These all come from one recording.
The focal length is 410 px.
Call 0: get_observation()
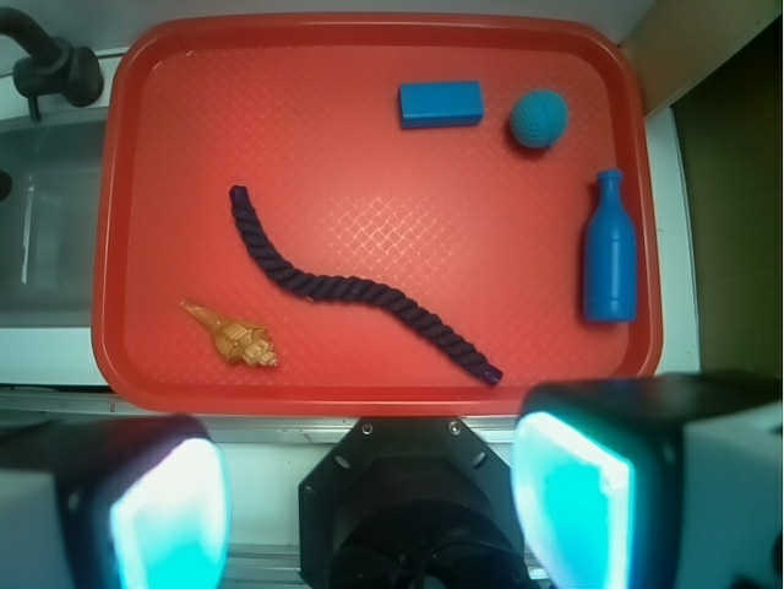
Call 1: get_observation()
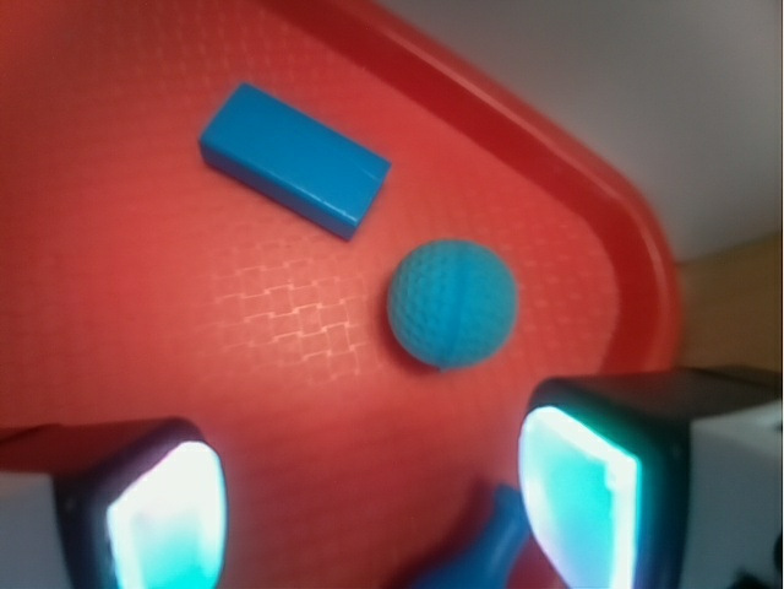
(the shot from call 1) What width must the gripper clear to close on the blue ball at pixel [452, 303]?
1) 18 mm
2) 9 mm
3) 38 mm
3) 38 mm
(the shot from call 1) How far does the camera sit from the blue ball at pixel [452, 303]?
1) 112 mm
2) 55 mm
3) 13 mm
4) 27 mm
1) 112 mm
